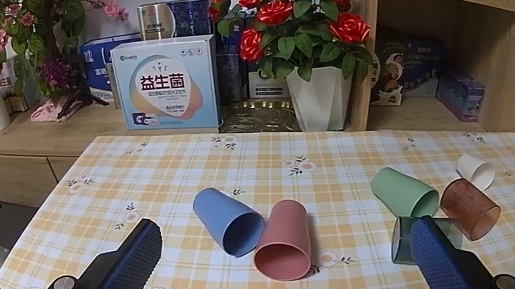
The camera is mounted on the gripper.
How much is the width of the pink cup located at (281,258)?
A: 19 centimetres
B: 11 centimetres
C: 34 centimetres
D: 6 centimetres
D
Which has the larger depth value, the brown cup located at (463,203) or the white cup located at (471,167)?
A: the white cup
B: the brown cup
A
Any idea how far the white cup located at (471,167) is from the green cup located at (407,196)?
A: 19 centimetres
B: 12 centimetres
C: 28 centimetres
A
How far away does the blue cup located at (220,219) sit from the point where this was shot?
A: 39 centimetres
B: 23 centimetres
C: 14 centimetres
A
